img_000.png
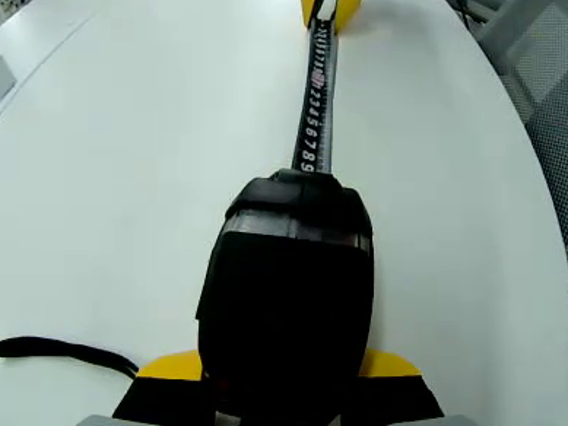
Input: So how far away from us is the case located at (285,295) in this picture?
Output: Approximately 2.7 inches
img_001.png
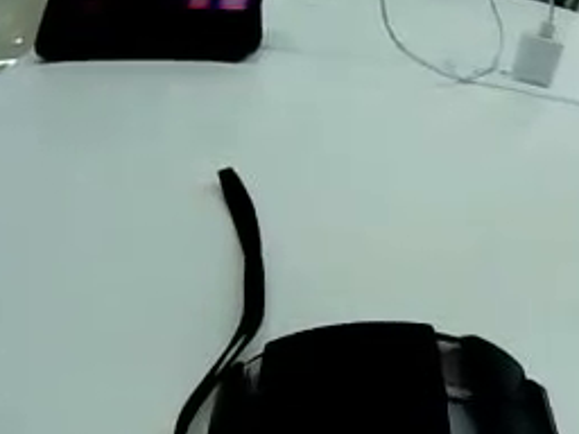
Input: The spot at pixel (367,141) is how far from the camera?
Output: Approximately 12.8 inches
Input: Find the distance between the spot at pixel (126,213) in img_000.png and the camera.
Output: Approximately 7.0 inches
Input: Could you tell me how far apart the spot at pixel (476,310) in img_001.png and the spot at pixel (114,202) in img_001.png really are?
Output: Approximately 8.0 inches
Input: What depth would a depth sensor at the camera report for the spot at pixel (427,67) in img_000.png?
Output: Approximately 10.0 inches
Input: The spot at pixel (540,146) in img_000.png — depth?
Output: Approximately 9.0 inches
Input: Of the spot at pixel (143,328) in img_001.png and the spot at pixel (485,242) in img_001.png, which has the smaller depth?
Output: The spot at pixel (143,328) in img_001.png
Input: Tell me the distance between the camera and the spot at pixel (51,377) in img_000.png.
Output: Approximately 4.9 inches
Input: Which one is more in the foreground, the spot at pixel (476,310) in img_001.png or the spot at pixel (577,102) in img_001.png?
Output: The spot at pixel (476,310) in img_001.png
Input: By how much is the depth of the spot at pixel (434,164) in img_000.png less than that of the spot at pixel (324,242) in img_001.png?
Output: 1.9 inches
